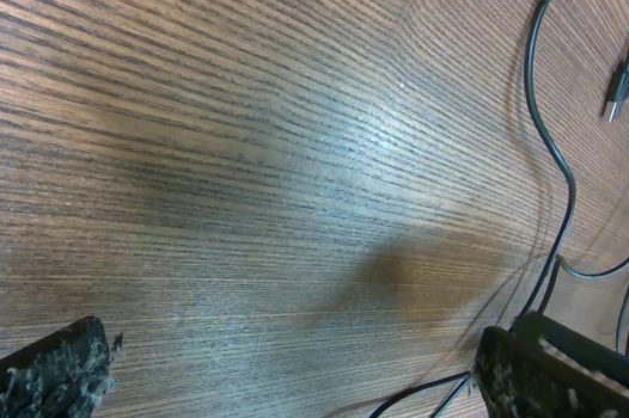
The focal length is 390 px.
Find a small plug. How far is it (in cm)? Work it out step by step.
Position in the image: (622, 79)
Endpoints: (608, 119), (627, 63)
Span in the image = √((627 − 608)² + (119 − 63)²) = 59 px
Physical span ≈ 3.6 cm
Distance = focal length × physical span ÷ span in the image = 390 × 3.6 ÷ 59 = 23.8 cm
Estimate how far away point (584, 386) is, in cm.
6.4
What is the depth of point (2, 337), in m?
0.099
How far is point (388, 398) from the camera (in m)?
0.227
